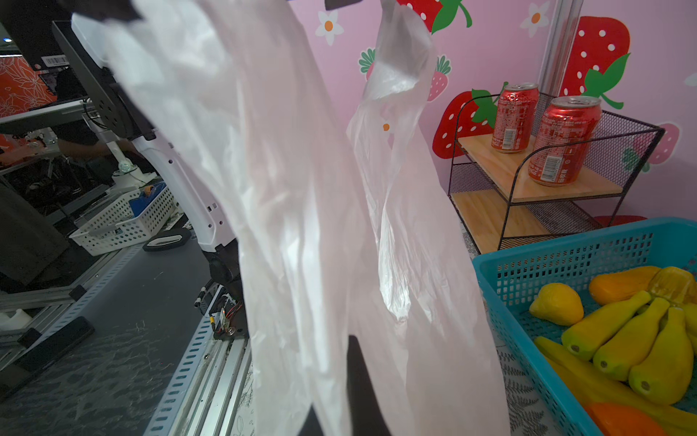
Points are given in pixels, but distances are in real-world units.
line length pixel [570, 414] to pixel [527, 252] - 21.1 centimetres
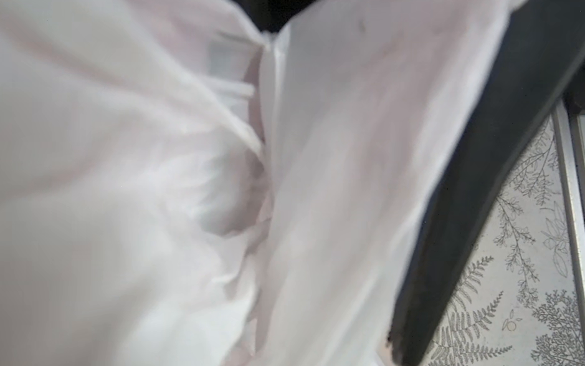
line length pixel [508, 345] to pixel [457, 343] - 4.2 centimetres
